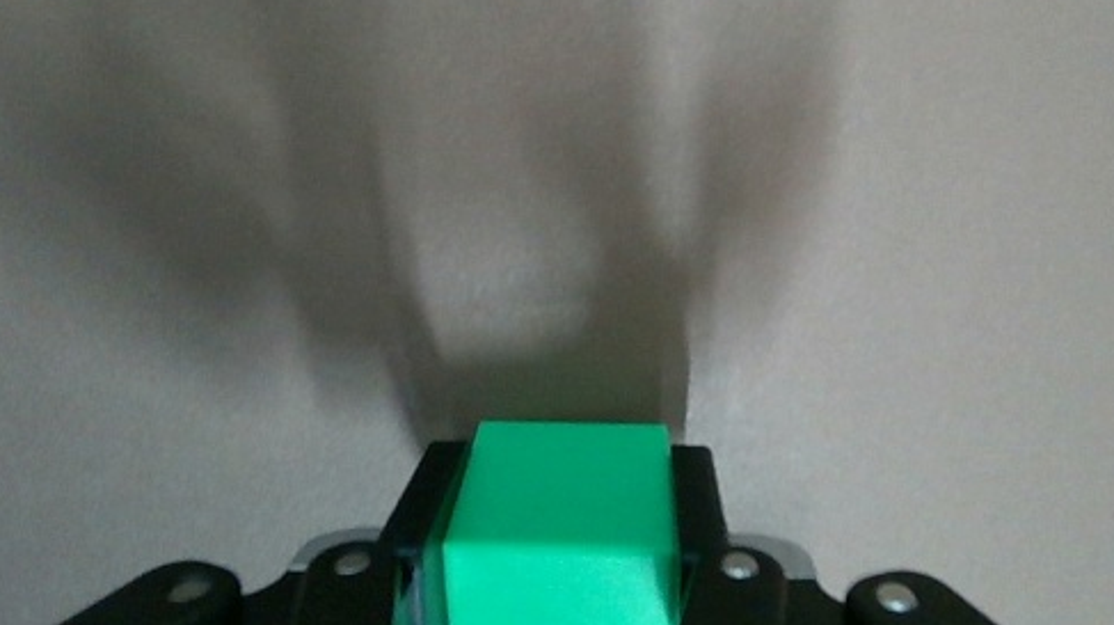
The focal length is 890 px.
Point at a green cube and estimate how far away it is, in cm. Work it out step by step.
Pixel: (561, 571)
Edge pixels: (442, 573), (678, 573)
Size in pixels = 678 - 442 = 236 px
True size: about 3.3 cm
Distance = focal length * true size / size in pixels = 890 * 3.3 / 236 = 12.4 cm
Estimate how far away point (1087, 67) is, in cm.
14.9
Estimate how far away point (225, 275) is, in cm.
15.0
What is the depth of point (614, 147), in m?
0.148
